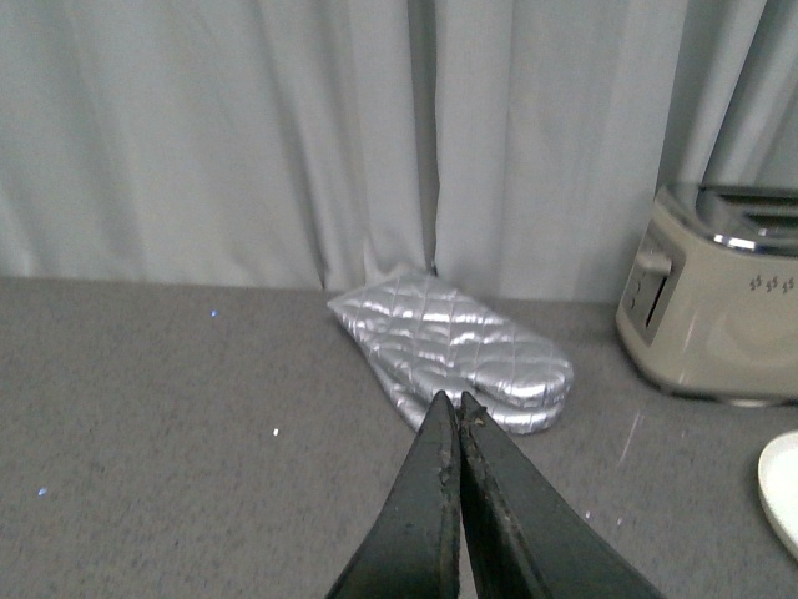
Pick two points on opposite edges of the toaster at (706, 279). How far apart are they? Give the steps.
Actual size ≈ 21.7 cm
Opposite edges: (706, 186), (706, 396)
Apparent size = 396 − 186 = 210 px
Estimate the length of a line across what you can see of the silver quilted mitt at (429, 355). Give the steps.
Actual size ≈ 27.5 cm
Opposite edges: (331, 301), (551, 423)
Apparent size = √((551 − 331)² + (423 − 301)²) = 252 px
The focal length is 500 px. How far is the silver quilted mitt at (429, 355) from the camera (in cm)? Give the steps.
Depth = focal length × actual size ÷ apparent size = 500 × 27.5 ÷ 252 = 54.6 cm
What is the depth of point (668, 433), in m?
0.475
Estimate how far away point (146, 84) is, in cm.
54.3
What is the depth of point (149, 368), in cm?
53.1
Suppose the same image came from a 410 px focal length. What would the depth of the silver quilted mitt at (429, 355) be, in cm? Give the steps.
Depth = focal length × actual size ÷ apparent size = 410 × 27.5 ÷ 252 = 44.7 cm
